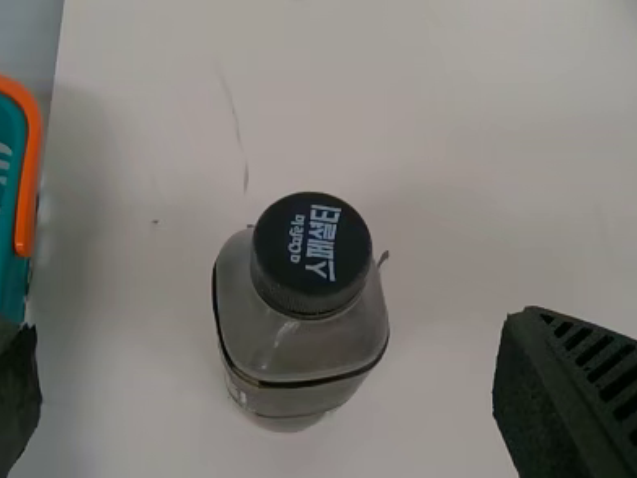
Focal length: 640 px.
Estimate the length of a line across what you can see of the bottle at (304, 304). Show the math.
Real span ≈ 6.3 cm
Opposite edges: (213, 307), (386, 303)
Span in the image = √((386 − 213)² + (307 − 303)²) = 173 px
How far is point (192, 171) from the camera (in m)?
0.41
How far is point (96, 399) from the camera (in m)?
0.34
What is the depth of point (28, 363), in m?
0.11
